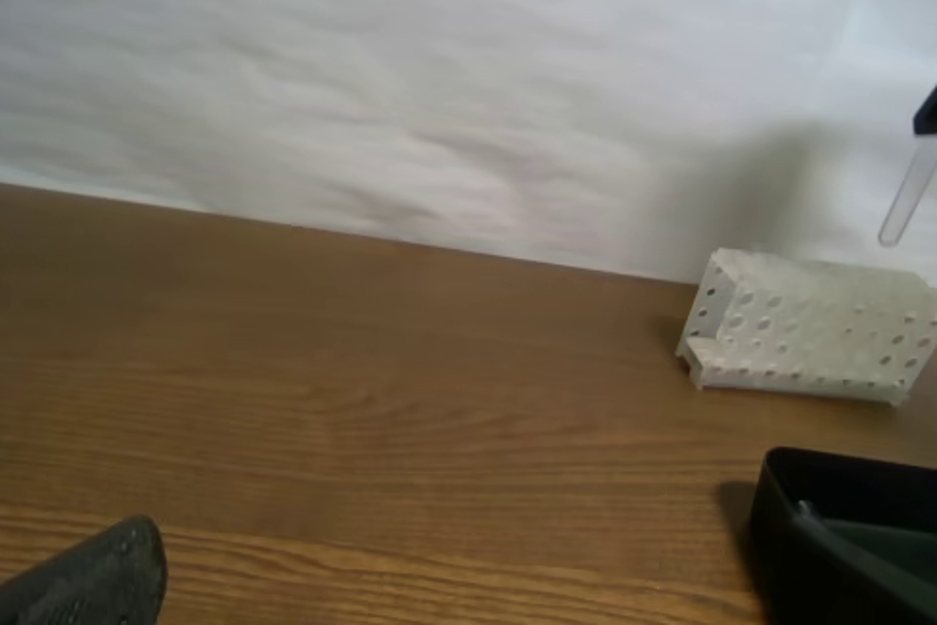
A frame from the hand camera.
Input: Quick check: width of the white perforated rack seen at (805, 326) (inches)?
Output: My estimate is 4.0 inches.
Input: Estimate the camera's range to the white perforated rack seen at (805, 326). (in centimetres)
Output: The depth is 45.8 centimetres.
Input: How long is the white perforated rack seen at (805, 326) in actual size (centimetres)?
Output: That's around 18.4 centimetres.
